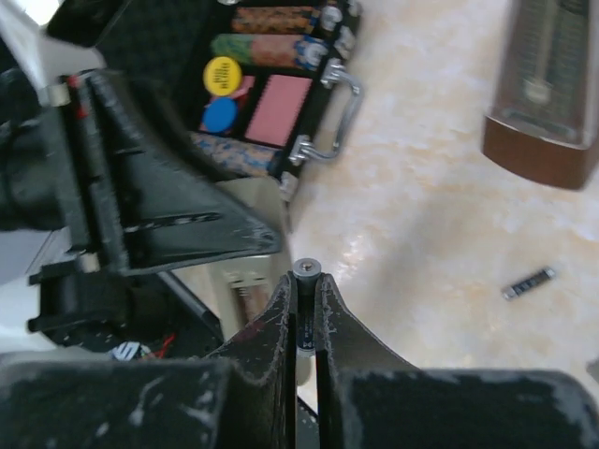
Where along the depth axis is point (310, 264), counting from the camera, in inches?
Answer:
Maybe 5.6 inches.
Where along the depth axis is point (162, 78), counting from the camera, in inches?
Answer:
Maybe 21.9 inches.
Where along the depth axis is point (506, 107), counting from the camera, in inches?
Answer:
Maybe 11.9 inches.
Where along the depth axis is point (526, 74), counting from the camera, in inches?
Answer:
Maybe 10.3 inches.
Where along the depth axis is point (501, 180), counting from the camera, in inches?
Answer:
Maybe 14.2 inches.
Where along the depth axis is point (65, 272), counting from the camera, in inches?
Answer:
Maybe 15.6 inches.
